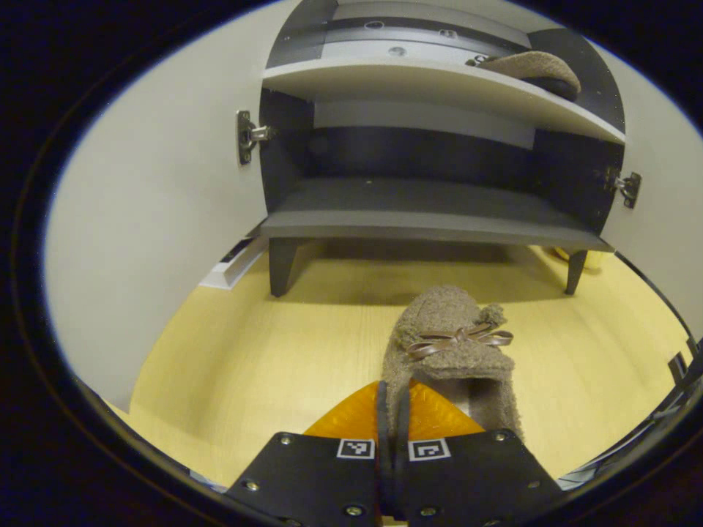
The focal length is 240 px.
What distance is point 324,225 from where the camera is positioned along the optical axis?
218mm

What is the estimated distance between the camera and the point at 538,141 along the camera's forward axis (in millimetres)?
287

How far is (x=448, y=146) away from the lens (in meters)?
0.345

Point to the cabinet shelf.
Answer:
[430,79]

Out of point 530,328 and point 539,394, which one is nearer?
point 539,394

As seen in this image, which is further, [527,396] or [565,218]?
[565,218]

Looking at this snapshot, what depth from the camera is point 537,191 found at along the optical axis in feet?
1.071

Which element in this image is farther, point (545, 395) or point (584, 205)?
point (584, 205)

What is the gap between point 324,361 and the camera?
0.755 ft

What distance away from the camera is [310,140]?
0.353 metres

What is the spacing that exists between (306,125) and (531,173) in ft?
1.441

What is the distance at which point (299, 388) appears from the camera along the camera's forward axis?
202 mm

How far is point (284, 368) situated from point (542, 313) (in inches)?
13.64

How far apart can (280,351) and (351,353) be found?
0.267 ft

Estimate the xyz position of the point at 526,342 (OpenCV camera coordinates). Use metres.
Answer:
(0.206, 0.111, 0.210)

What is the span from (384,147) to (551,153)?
314 mm

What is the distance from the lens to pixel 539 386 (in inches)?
6.17

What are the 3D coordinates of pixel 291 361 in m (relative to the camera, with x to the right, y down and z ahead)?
(-0.070, 0.121, 0.231)
